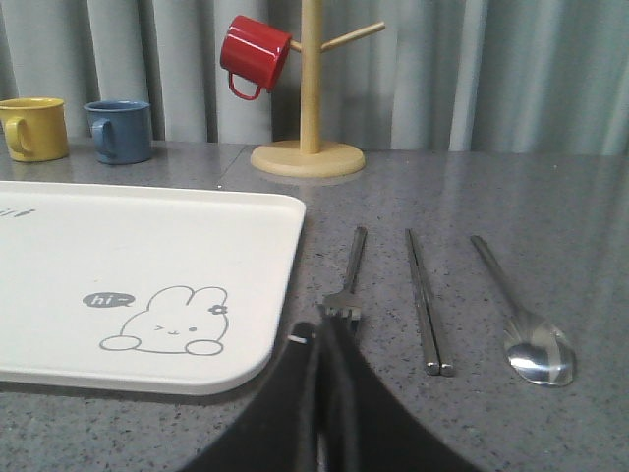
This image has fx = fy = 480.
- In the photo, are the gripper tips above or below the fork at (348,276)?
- The gripper tips appear below the fork at (348,276) in the photo.
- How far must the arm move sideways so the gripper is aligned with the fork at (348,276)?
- Best guess: 2.1cm to the right.
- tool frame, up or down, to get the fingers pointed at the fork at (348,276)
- Move the gripper down.
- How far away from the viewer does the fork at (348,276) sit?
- The depth is 33.8cm.
